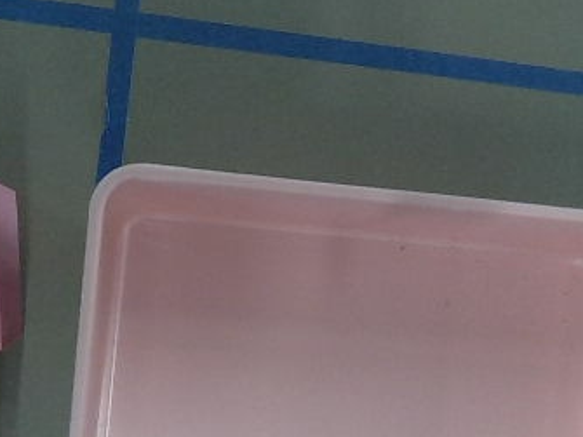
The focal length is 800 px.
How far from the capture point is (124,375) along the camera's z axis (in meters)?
0.33

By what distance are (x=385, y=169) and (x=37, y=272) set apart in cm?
15.5

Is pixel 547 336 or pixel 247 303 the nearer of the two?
pixel 247 303

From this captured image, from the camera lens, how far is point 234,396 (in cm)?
33.9

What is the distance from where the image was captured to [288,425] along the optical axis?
343mm

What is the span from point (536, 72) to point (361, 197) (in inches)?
6.31

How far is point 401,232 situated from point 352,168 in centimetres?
3.5

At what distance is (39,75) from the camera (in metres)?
0.33

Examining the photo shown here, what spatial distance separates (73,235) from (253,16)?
0.392ft

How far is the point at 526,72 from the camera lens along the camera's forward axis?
0.37 meters

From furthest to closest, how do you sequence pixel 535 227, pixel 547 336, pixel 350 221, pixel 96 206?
pixel 547 336 → pixel 350 221 → pixel 535 227 → pixel 96 206

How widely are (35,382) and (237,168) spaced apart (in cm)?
12.5

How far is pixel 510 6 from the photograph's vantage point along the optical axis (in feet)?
1.22

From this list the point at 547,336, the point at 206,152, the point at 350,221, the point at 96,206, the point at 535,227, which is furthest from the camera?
the point at 547,336

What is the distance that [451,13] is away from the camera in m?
0.36

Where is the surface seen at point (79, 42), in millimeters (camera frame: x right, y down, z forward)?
(-88, -73, 332)

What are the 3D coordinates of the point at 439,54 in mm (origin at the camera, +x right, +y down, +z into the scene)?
(63, -70, 363)

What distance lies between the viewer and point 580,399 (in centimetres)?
37.1

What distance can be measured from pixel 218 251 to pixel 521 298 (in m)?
0.14

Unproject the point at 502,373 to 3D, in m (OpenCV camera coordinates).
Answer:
(0.092, 0.069, 0.364)

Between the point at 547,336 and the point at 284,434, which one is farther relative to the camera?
the point at 547,336

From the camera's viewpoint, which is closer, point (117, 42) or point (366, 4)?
point (117, 42)

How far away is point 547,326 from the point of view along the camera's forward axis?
0.37 m
